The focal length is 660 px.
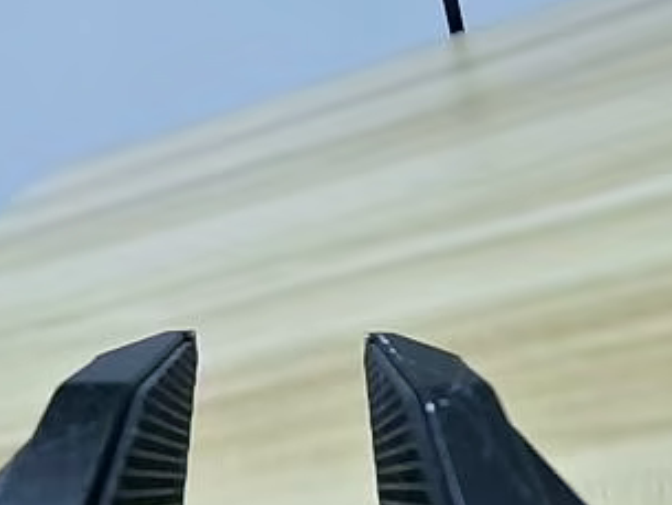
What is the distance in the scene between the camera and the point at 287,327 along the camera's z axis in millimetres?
255

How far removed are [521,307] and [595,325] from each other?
1.05 inches

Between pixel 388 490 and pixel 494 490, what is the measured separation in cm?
2.1

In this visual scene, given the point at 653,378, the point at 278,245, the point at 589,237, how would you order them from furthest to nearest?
the point at 278,245 > the point at 589,237 > the point at 653,378

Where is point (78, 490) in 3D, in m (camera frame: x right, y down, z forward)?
(-0.024, 0.022, 0.059)

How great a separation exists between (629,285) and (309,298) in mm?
118

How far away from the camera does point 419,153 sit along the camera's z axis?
41.7 cm

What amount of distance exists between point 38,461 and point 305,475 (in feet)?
0.388

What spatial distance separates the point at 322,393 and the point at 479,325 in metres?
0.056

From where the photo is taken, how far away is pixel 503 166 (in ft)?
1.138

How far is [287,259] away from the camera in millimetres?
323

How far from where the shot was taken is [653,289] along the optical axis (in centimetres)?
20.8

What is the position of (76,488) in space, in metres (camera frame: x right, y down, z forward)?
(-0.024, 0.022, 0.059)

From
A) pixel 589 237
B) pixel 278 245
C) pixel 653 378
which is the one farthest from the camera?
pixel 278 245

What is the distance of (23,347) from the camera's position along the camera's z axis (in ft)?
1.033

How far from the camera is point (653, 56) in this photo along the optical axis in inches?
17.78

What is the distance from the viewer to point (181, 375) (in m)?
0.087

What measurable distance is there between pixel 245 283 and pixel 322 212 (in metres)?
0.080

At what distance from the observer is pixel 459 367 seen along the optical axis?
8.0cm

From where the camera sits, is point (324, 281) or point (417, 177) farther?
point (417, 177)

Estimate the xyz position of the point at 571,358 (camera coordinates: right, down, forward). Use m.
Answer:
(0.065, 0.030, 0.187)

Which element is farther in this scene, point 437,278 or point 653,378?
point 437,278
